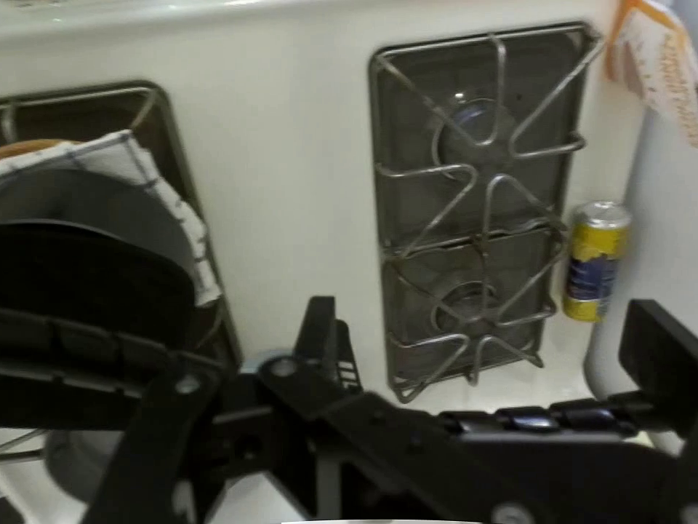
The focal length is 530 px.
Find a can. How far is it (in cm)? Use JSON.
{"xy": [602, 217], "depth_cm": 58.5}
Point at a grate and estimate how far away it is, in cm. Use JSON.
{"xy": [476, 97], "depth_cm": 50.2}
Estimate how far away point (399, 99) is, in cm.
48.4
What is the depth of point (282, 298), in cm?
57.7
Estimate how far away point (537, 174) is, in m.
0.570
